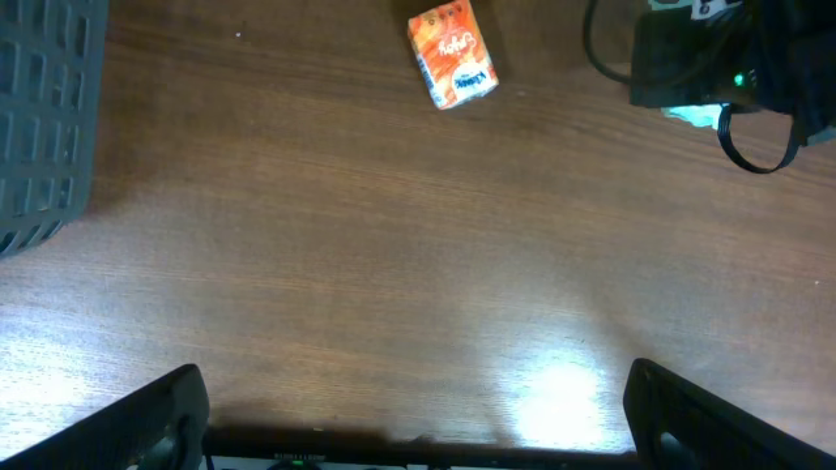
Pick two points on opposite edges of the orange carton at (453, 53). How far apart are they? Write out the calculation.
Real span: about 5.5 cm
Edges: (419, 66), (483, 43)
Span in the image = sqrt((483 - 419)^2 + (66 - 43)^2) = 68 px
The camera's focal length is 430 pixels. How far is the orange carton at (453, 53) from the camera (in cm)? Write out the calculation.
Distance from the camera = focal length * real span / span in the image = 430 * 5.5 / 68 = 34.8 cm
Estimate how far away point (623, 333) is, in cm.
43.2
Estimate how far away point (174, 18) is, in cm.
33.3
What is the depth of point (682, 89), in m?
0.289
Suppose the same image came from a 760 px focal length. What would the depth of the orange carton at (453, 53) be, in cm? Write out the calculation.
Distance from the camera = focal length * real span / span in the image = 760 * 5.5 / 68 = 61.5 cm
